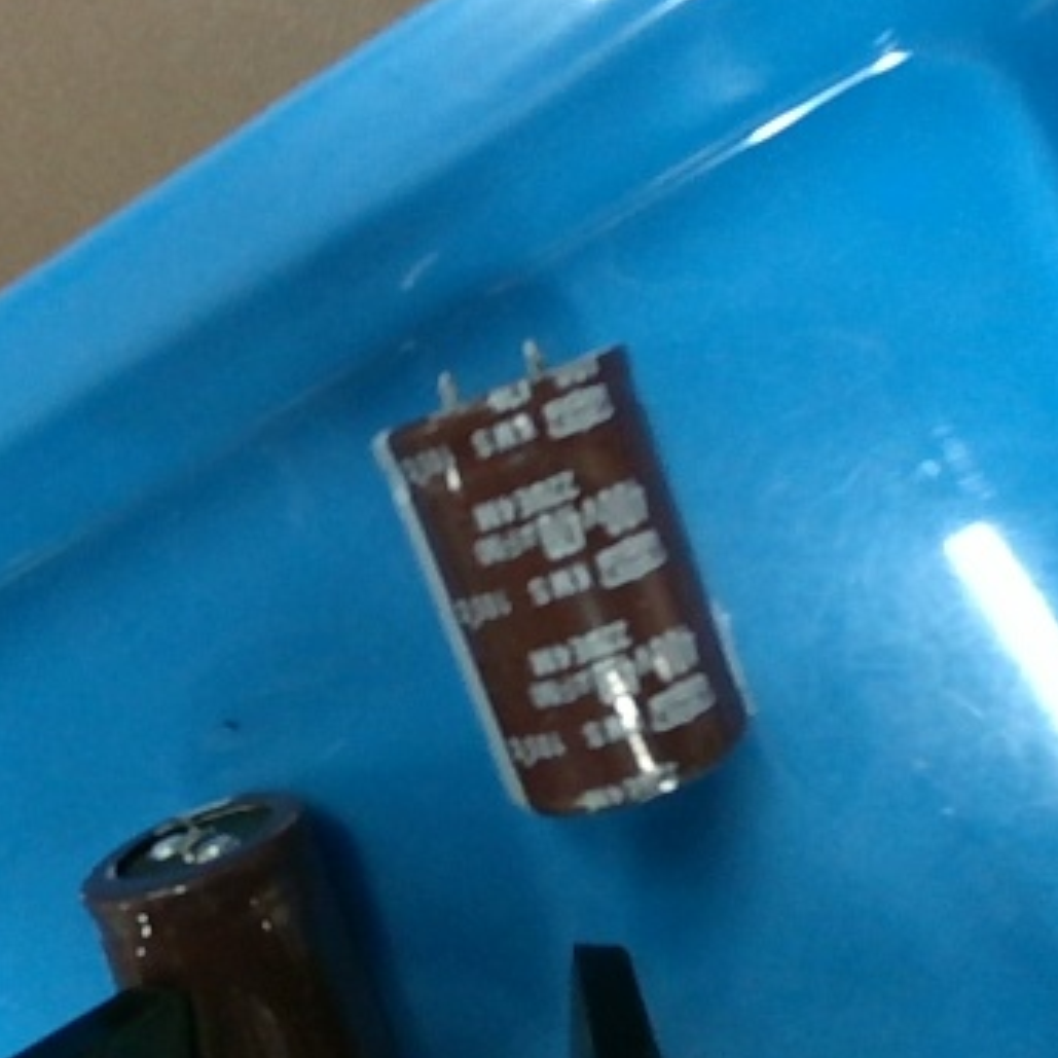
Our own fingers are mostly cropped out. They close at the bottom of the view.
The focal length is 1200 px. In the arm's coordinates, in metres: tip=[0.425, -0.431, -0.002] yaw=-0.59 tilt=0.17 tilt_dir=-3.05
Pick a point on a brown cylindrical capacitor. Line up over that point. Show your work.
Brown cylindrical capacitor: pixel (214, 908)
Going straight down, the gripper lands at: (372, 1048)
Offset right in the image ≈ -0.015 m
Offset up in the image ≈ 0.028 m
Image right, in the arm's axes = (cos(yaw), sin(yaw)) = (cos(-0.59), sin(-0.59)) = (0.831, -0.556)
Image up, in the arm's axes = (-sin(yaw), cos(yaw)) = (0.556, 0.831)
Move = offset right × image right + offset up × image up = -0.015 × (0.831, -0.556) + 0.028 × (0.556, 0.831) = (0.003, 0.032) m
Target = tip + move = (0.425, -0.431) + (0.003, 0.032) = (0.428, -0.399) m
Distance to move = √(0.003² + 0.032²) = 0.032 m
Lined up to begin with (within 0.02 m)? 0.032 ≥ 0.02, so no
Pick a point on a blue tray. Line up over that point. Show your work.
Blue tray: pixel (982, 180)
Going straight down, the gripper lands at: (372, 1048)
Offset right in the image ≈ 0.073 m
Offset up in the image ≈ 0.112 m
Image right, in the arm's axes = (cos(yaw), sin(yaw)) = (cos(-0.59), sin(-0.59)) = (0.831, -0.556)
Image up, in the arm's axes = (-sin(yaw), cos(yaw)) = (0.556, 0.831)
Move = offset right × image right + offset up × image up = 0.073 × (0.831, -0.556) + 0.112 × (0.556, 0.831) = (0.123, 0.052) m
Target = tip + move = (0.425, -0.431) + (0.123, 0.052) = (0.548, -0.379) m
Distance to move = √(0.123² + 0.052²) = 0.134 m
Lined up to begin with (within 0.02 m)? 0.134 ≥ 0.02, so no
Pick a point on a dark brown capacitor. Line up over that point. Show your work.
Dark brown capacitor: pixel (538, 507)
Going straight down, the gripper lands at: (372, 1048)
Offset right in the image ≈ 0.024 m
Offset up in the image ≈ 0.077 m
Image right, in the arm's axes = (cos(yaw), sin(yaw)) = (cos(-0.59), sin(-0.59)) = (0.831, -0.556)
Image up, in the arm's axes = (-sin(yaw), cos(yaw)) = (0.556, 0.831)
Move = offset right × image right + offset up × image up = 0.024 × (0.831, -0.556) + 0.077 × (0.556, 0.831) = (0.063, 0.051) m
Target = tip + move = (0.425, -0.431) + (0.063, 0.051) = (0.488, -0.380) m
Distance to move = √(0.063² + 0.051²) = 0.081 m
Lined up to begin with (within 0.02 m)? 0.081 ≥ 0.02, so no
